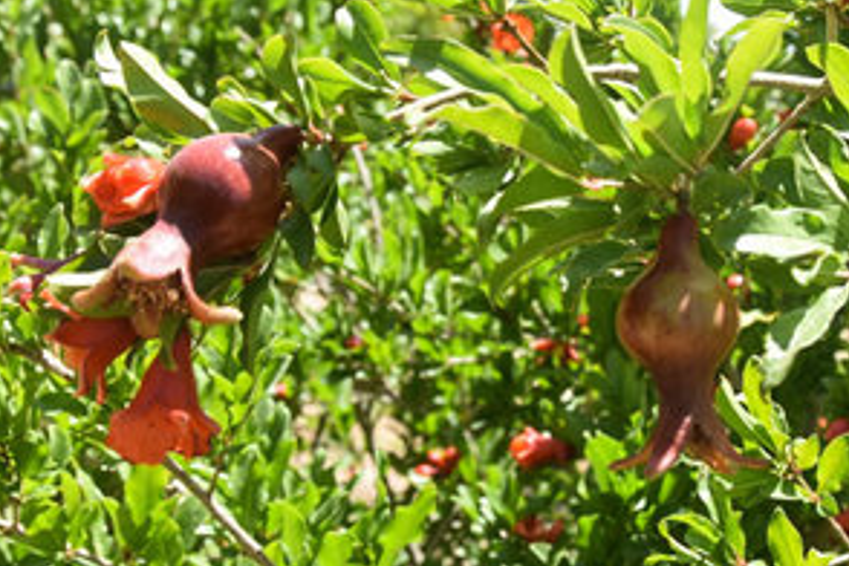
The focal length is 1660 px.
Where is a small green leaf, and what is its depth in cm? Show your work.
Position in the image: (151, 90)
Endpoints: (96, 44), (206, 134)
Apparent size = sqrt((206 - 96)^2 + (134 - 44)^2) = 142 px
Actual size ≈ 4.9 cm
Depth = focal length * actual size / apparent size = 1660 * 4.9 / 142 = 57.3 cm
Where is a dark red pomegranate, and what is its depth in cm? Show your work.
Position in the image: (682, 350)
Endpoints: (674, 218), (694, 457)
Apparent size = sqrt((694 - 674)^2 + (457 - 218)^2) = 240 px
Actual size ≈ 7.7 cm
Depth = focal length * actual size / apparent size = 1660 * 7.7 / 240 = 53.3 cm
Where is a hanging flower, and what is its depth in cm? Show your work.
Position in the image: (163, 411)
Endpoints: (142, 463), (186, 327)
Apparent size = sqrt((186 - 142)^2 + (463 - 327)^2) = 143 px
Actual size ≈ 4.5 cm
Depth = focal length * actual size / apparent size = 1660 * 4.5 / 143 = 52.2 cm
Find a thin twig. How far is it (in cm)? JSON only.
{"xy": [824, 85], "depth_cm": 58.7}
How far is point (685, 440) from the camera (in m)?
0.530
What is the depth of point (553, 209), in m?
0.561
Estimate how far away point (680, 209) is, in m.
0.542
